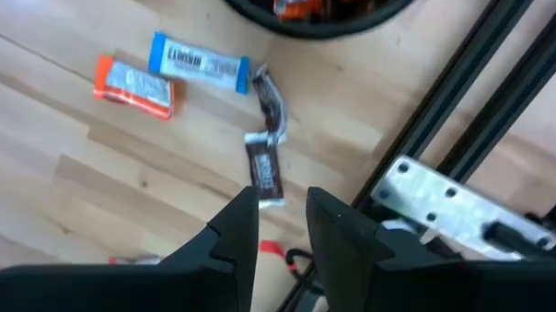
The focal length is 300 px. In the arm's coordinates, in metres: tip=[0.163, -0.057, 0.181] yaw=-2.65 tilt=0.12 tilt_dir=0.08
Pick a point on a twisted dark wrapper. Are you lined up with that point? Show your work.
Twisted dark wrapper: at (270, 100)
Where the gripper would land: (294, 111)
Gap right in the picture ≈ -0.022 m
Gap up in the picture ≈ 0.013 m
Picture right, in the arm's axes = (cos(yaw), sin(yaw)) = (cos(-2.65), sin(-2.65)) = (-0.882, -0.472)
Picture up, in the arm's axes = (-sin(yaw), cos(yaw)) = (0.472, -0.882)
Move = gap right × picture right + gap up × picture up = -0.022 × (-0.882, -0.472) + 0.013 × (0.472, -0.882) = (0.026, -0.001) m
New position = tip + move = (0.163, -0.057) + (0.026, -0.001) = (0.189, -0.058) m
Length of the move = √(0.026² + (-0.001)²) = 0.026 m
Lined up (within 0.02 m)? 0.026 ≥ 0.02, so no
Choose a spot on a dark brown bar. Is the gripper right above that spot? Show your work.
Dark brown bar: at (265, 173)
Where the gripper would land: (294, 111)
Gap right in the picture ≈ -0.027 m
Gap up in the picture ≈ -0.061 m
Picture right, in the arm's axes = (cos(yaw), sin(yaw)) = (cos(-2.65), sin(-2.65)) = (-0.882, -0.472)
Picture up, in the arm's axes = (-sin(yaw), cos(yaw)) = (0.472, -0.882)
Move = gap right × picture right + gap up × picture up = -0.027 × (-0.882, -0.472) + (-0.061) × (0.472, -0.882) = (-0.005, 0.067) m
New position = tip + move = (0.163, -0.057) + (-0.005, 0.067) = (0.158, 0.010) m
Length of the move = √((-0.005)² + 0.067²) = 0.067 m
Lined up (within 0.02 m)? 0.067 ≥ 0.02, so no
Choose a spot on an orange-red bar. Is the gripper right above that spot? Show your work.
Orange-red bar: at (134, 83)
Where the gripper would land: (294, 111)
Gap right in the picture ≈ -0.147 m
Gap up in the picture ≈ 0.028 m
Picture right, in the arm's axes = (cos(yaw), sin(yaw)) = (cos(-2.65), sin(-2.65)) = (-0.882, -0.472)
Picture up, in the arm's axes = (-sin(yaw), cos(yaw)) = (0.472, -0.882)
Move = gap right × picture right + gap up × picture up = -0.147 × (-0.882, -0.472) + 0.028 × (0.472, -0.882) = (0.143, 0.045) m
New position = tip + move = (0.163, -0.057) + (0.143, 0.045) = (0.306, -0.012) m
Length of the move = √(0.143² + 0.045²) = 0.150 m
Lined up (within 0.02 m)? 0.150 ≥ 0.02, so no
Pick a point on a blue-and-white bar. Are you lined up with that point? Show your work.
Blue-and-white bar: at (199, 63)
Where the gripper would land: (294, 111)
Gap right in the picture ≈ -0.086 m
Gap up in the picture ≈ 0.046 m
Picture right, in the arm's axes = (cos(yaw), sin(yaw)) = (cos(-2.65), sin(-2.65)) = (-0.882, -0.472)
Picture up, in the arm's axes = (-sin(yaw), cos(yaw)) = (0.472, -0.882)
Move = gap right × picture right + gap up × picture up = -0.086 × (-0.882, -0.472) + 0.046 × (0.472, -0.882) = (0.098, 0.000) m
New position = tip + move = (0.163, -0.057) + (0.098, 0.000) = (0.261, -0.057) m
Length of the move = √(0.098² + 0.000²) = 0.098 m
Lined up (within 0.02 m)? 0.098 ≥ 0.02, so no
